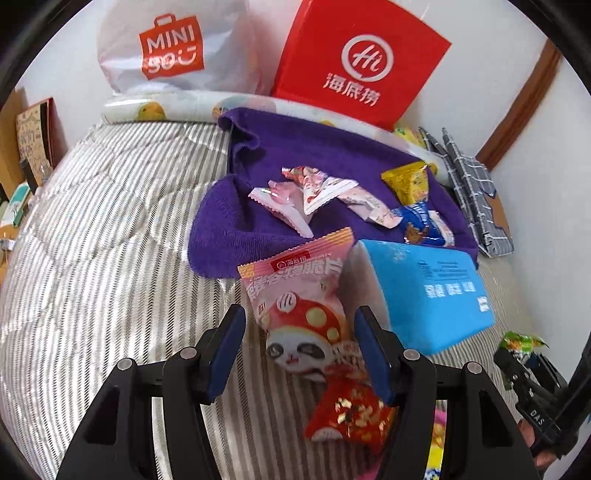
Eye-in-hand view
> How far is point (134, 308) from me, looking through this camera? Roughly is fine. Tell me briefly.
121 mm from the camera.
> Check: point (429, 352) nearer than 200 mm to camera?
yes
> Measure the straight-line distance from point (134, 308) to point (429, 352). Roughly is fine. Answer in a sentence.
The distance is about 194 mm.
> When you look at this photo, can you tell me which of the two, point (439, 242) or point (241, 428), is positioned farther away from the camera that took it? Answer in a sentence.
Point (439, 242) is further.
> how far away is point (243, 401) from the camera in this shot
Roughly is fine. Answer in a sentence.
Point (243, 401) sits about 116 mm away.
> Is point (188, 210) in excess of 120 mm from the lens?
yes
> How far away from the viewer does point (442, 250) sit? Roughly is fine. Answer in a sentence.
Point (442, 250) sits about 172 mm away.
